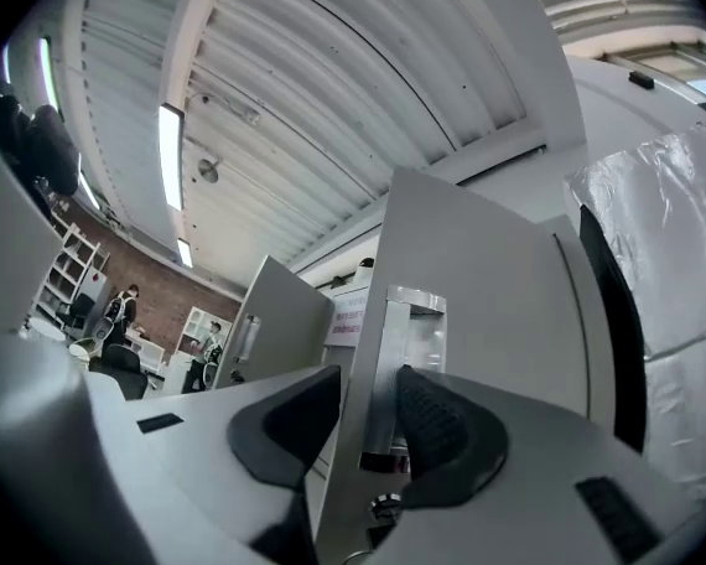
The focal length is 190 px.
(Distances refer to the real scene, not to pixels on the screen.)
the point at (x=233, y=372) / the point at (x=491, y=141) distance	151 cm.
the point at (x=257, y=171) distance to camera	146 cm.
proximity winner the point at (x=223, y=288) vs the point at (x=491, y=141)	The point at (x=491, y=141).
the point at (x=304, y=320) camera distance	52 cm.
